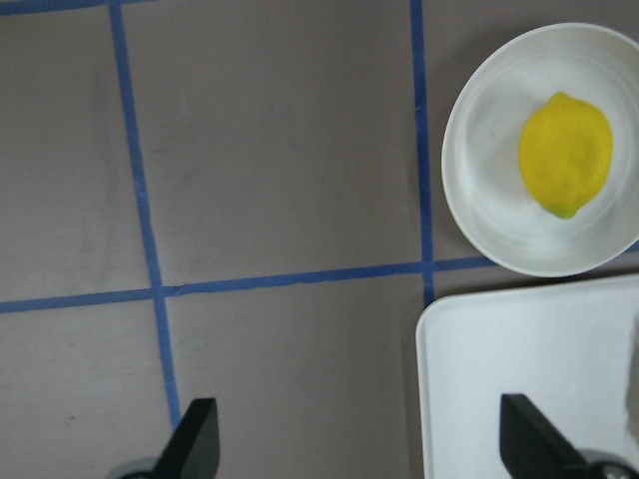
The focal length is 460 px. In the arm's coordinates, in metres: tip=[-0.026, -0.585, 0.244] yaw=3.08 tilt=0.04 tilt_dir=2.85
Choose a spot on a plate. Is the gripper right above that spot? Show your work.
Plate: pixel (589, 62)
Spot straight below the gripper: (323, 271)
Gap right in the image ≈ 0.219 m
Gap up in the image ≈ 0.169 m
Image right, in the arm's axes = (cos(yaw), sin(yaw)) = (cos(3.08), sin(3.08)) = (-0.998, 0.062)
Image up, in the arm's axes = (-sin(yaw), cos(yaw)) = (-0.062, -0.998)
Move = gap right × image right + gap up × image up = 0.219 × (-0.998, 0.062) + 0.169 × (-0.062, -0.998) = (-0.229, -0.155) m
Goal = tip + move = (-0.026, -0.585) + (-0.229, -0.155) = (-0.255, -0.740) m
Length of the move = √((-0.229)² + (-0.155)²) = 0.277 m
Lined up (within 0.02 m)? 0.277 ≥ 0.02, so no
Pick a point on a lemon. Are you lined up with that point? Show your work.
Lemon: pixel (566, 135)
Spot straight below the gripper: (323, 271)
Gap right in the image ≈ 0.175 m
Gap up in the image ≈ 0.107 m
Image right, in the arm's axes = (cos(yaw), sin(yaw)) = (cos(3.08), sin(3.08)) = (-0.998, 0.062)
Image up, in the arm's axes = (-sin(yaw), cos(yaw)) = (-0.062, -0.998)
Move = gap right × image right + gap up × image up = 0.175 × (-0.998, 0.062) + 0.107 × (-0.062, -0.998) = (-0.181, -0.096) m
Goal = tip + move = (-0.026, -0.585) + (-0.181, -0.096) = (-0.207, -0.681) m
Length of the move = √((-0.181)² + (-0.096)²) = 0.205 m
Lined up (within 0.02 m)? 0.205 ≥ 0.02, so no
